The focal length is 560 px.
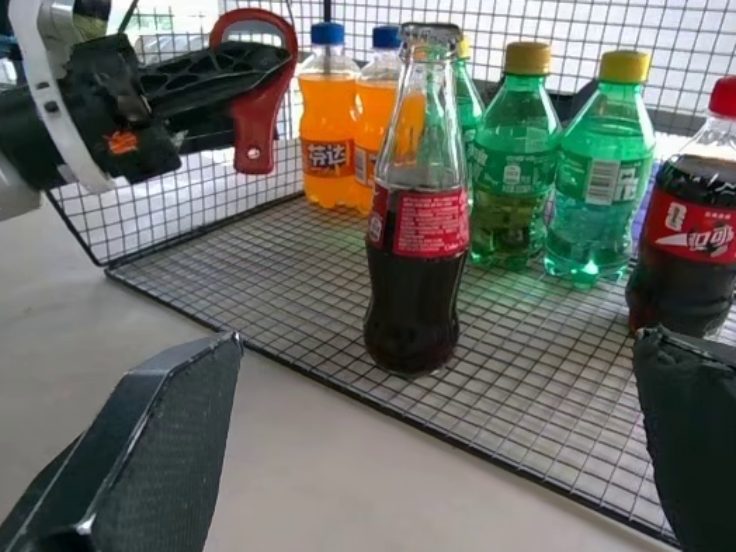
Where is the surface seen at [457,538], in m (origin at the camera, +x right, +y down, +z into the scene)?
(0.037, 0.109, 0.223)

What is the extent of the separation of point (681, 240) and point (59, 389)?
353mm

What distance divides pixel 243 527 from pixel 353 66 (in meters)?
0.397

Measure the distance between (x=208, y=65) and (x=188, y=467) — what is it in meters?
0.260

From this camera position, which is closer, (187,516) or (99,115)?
(187,516)

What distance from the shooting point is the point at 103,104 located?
267 millimetres

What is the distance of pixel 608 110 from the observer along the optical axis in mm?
350

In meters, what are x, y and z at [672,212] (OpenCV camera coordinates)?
(0.167, -0.035, 0.300)

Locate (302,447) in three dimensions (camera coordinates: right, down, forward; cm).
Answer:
(-3.2, 8.4, 26.9)

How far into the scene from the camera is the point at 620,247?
37.9 centimetres

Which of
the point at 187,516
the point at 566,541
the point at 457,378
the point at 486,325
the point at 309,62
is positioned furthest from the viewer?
the point at 309,62

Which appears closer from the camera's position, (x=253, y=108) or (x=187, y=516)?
(x=187, y=516)

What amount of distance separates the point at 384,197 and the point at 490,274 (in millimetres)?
167

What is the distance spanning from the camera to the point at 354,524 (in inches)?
9.01

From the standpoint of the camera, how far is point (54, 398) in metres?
0.296

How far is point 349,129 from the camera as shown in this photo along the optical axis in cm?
49.8

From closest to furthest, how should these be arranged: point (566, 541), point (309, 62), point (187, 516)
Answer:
1. point (187, 516)
2. point (566, 541)
3. point (309, 62)

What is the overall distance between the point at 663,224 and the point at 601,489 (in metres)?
0.153

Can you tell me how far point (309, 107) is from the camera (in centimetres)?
50.5

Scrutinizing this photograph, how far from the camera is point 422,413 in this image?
289mm

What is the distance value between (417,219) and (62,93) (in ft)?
0.591

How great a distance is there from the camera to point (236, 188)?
58.5cm

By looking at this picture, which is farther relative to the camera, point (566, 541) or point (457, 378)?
point (457, 378)
